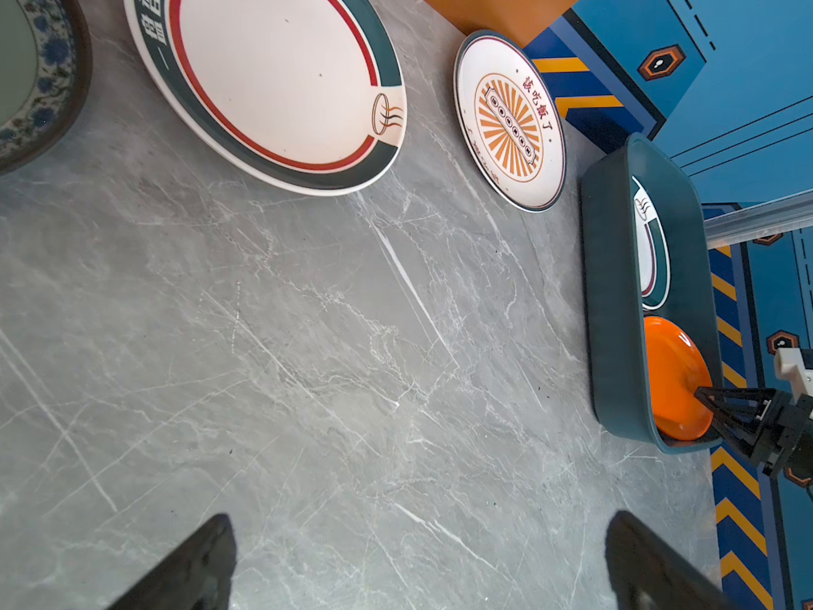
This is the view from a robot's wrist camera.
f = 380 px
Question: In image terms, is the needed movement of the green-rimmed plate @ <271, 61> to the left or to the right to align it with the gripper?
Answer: right

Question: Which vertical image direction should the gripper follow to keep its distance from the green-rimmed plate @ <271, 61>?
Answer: down

